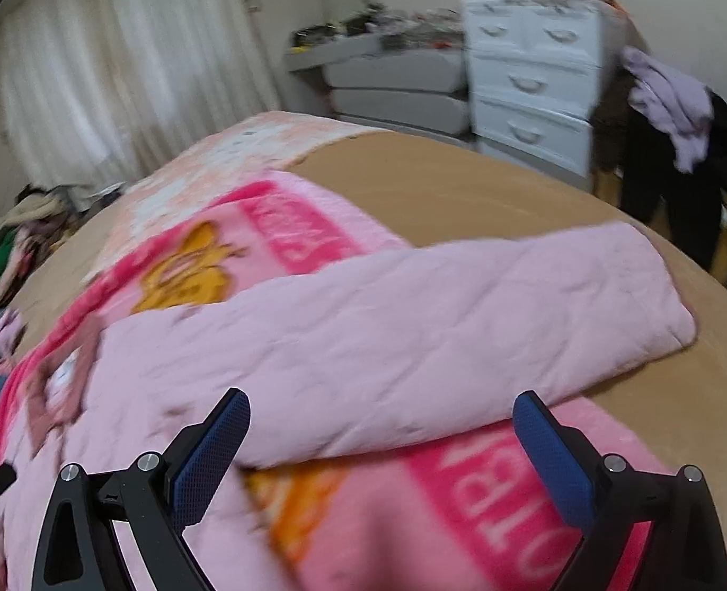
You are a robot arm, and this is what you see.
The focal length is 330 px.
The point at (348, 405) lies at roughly 184mm from the camera.
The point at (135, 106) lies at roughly 1642mm from the camera.
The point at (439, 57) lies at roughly 1040mm from the camera.
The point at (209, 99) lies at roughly 1976mm from the camera.
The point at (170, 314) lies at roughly 318mm from the camera.
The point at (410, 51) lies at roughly 1273mm from the camera.
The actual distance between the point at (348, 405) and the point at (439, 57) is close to 1381mm.
